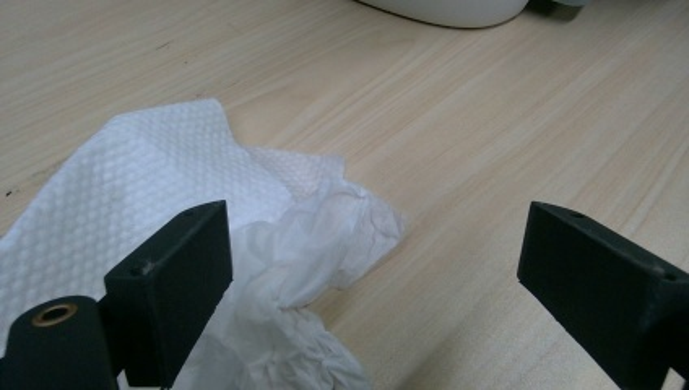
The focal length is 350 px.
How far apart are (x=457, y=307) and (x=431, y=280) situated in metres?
0.014

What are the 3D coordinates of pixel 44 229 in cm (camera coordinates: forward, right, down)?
(10.6, -9.1, 1.1)

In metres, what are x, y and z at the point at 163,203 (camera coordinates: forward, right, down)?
(0.130, -0.067, 0.004)

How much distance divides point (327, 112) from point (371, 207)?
6.7 centimetres

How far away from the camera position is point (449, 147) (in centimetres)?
17.7

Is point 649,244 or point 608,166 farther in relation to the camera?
point 608,166

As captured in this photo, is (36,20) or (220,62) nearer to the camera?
(220,62)

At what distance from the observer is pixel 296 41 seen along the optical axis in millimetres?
226

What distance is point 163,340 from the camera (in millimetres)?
64

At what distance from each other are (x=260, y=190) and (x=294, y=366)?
0.225 feet

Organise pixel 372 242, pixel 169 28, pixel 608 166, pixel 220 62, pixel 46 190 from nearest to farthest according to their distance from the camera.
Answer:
pixel 46 190 → pixel 372 242 → pixel 608 166 → pixel 220 62 → pixel 169 28

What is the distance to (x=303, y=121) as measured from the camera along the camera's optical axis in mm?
189

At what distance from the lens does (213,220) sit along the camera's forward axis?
83mm

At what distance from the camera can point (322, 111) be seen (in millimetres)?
192

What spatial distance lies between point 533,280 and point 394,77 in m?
0.147

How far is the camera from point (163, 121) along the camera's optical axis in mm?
144

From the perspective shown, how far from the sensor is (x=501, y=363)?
123mm
